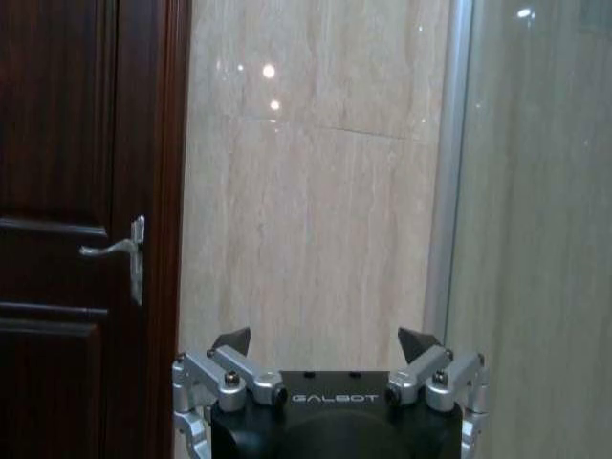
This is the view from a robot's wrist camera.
**Distance of the point at x=85, y=117 from the lens? Measure in millimetres.**
The depth is 685 mm.

**how far away is the point at x=309, y=331 from the camera in this shot
Measure in millimetres.**
Estimated at 651 mm.

**how far between the point at x=287, y=281 and the point at x=454, y=203
Measure in millimetres.**
361 mm

**What distance is the point at x=454, y=203 from the camera at? Measure in millimetres.**
That's 629 mm.

**Report the depth value at the point at x=229, y=28. Measure in millimetres.**
I'd say 607 mm.

**Report the depth value at the point at x=459, y=319. Measure in millimetres.**
Depth: 656 mm.

